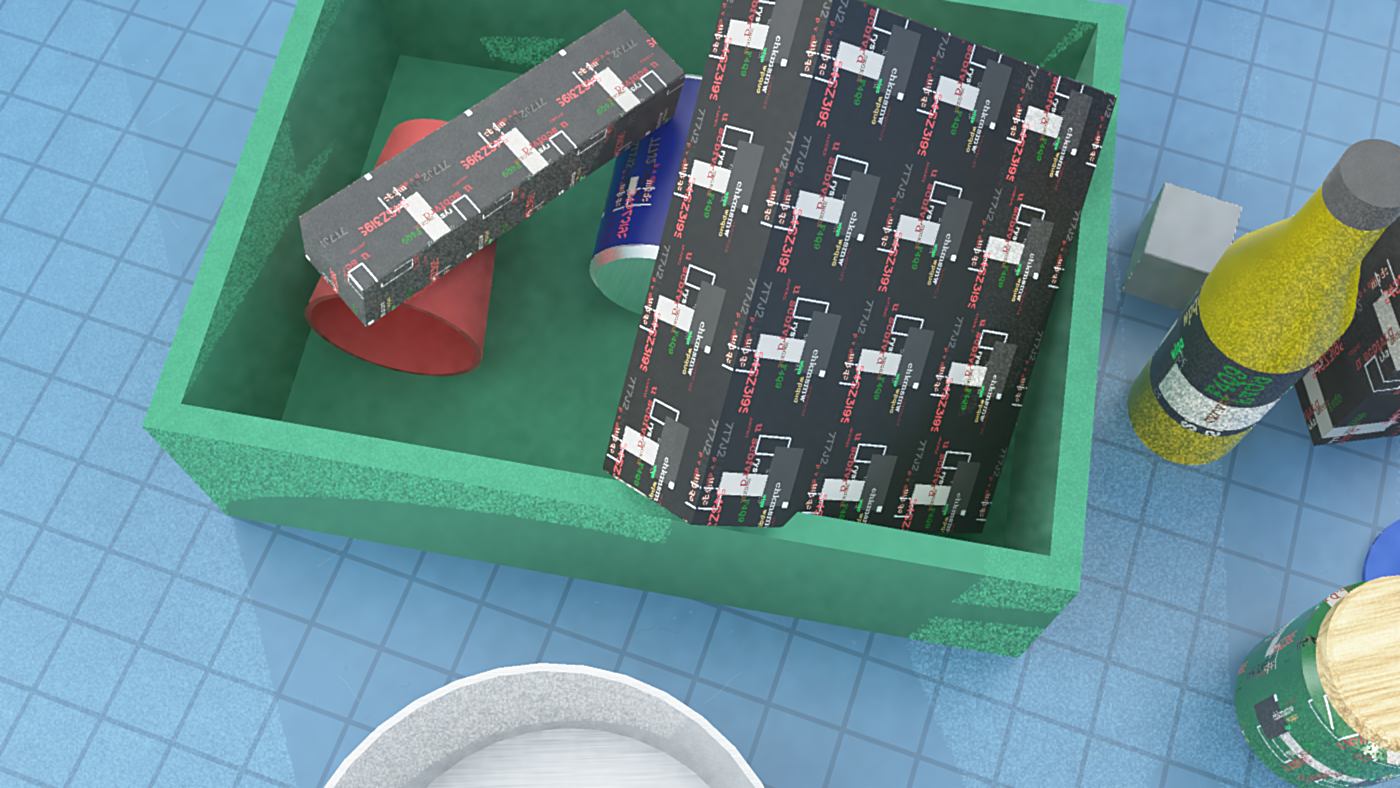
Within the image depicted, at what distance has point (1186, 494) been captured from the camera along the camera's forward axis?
2.380 ft

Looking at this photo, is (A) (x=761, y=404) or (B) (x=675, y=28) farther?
(B) (x=675, y=28)

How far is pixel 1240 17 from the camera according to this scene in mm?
844

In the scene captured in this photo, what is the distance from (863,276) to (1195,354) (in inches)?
7.03

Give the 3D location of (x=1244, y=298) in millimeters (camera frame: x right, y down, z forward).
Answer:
(230, -40, 602)

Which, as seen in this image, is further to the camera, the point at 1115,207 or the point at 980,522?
the point at 1115,207

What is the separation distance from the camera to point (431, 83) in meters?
0.820

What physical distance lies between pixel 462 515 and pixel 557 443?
10.0 centimetres

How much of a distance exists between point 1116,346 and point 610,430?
0.272 m

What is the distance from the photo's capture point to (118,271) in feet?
2.540

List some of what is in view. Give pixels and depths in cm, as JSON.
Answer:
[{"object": "block", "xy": [1179, 245], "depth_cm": 73.3}]

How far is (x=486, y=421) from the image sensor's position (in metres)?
0.737

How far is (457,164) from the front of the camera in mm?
648

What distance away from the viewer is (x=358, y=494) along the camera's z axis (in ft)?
2.110

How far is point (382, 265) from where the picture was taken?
62.3 centimetres

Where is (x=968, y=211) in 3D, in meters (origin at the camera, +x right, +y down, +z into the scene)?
(0.113, -0.077, 0.602)

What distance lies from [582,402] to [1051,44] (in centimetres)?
29.9

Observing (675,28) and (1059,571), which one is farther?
(675,28)
